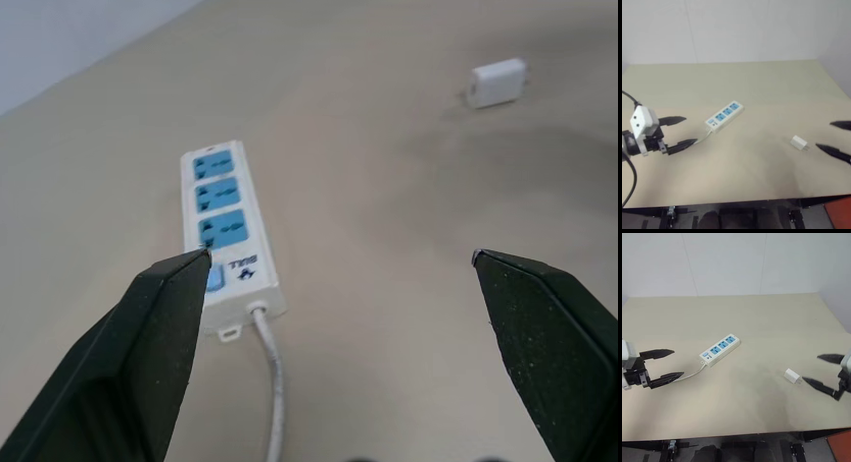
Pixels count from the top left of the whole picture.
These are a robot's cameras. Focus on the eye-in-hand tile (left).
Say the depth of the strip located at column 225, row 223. 29.1 centimeters
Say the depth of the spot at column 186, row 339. 8.5 centimeters
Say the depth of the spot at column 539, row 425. 7.7 centimeters
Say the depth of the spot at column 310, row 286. 28.3 centimeters
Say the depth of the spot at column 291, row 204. 34.4 centimeters
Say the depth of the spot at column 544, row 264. 8.4 centimeters
